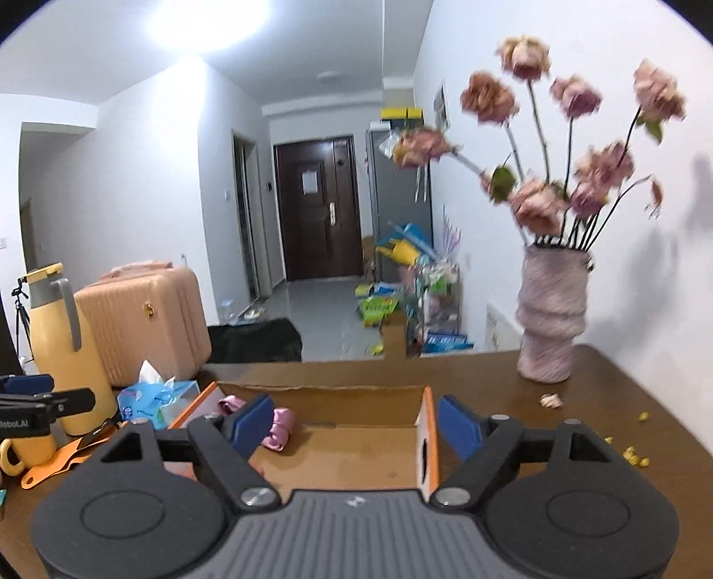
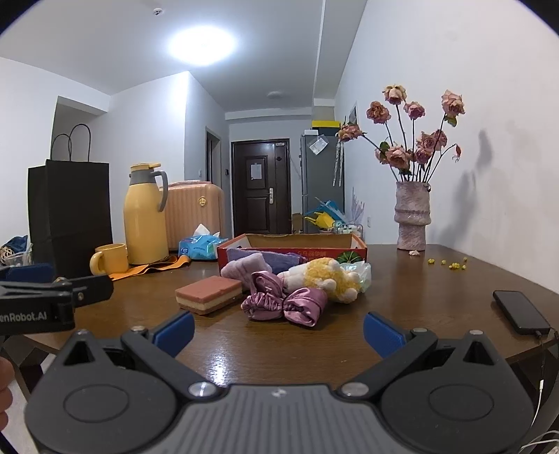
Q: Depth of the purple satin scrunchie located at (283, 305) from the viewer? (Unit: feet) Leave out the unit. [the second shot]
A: 1.2
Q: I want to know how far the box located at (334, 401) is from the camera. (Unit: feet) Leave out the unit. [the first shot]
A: 1.5
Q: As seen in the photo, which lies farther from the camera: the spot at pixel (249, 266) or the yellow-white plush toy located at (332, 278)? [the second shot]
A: spot at pixel (249, 266)
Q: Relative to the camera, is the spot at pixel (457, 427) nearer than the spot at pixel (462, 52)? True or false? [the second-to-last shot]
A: true
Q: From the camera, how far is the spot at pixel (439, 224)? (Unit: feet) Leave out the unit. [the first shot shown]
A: 8.2
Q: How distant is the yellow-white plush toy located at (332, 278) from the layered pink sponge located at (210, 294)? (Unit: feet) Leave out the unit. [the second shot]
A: 0.6
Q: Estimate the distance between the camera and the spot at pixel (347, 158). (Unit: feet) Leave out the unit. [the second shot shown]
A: 9.5
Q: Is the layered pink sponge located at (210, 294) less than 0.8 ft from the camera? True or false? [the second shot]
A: false
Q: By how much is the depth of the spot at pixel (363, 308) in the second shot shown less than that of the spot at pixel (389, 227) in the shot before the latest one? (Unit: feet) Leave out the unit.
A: 8.1
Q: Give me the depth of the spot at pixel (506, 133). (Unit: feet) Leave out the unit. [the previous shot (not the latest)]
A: 3.2
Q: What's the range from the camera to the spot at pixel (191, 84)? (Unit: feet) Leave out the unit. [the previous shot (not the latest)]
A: 6.7
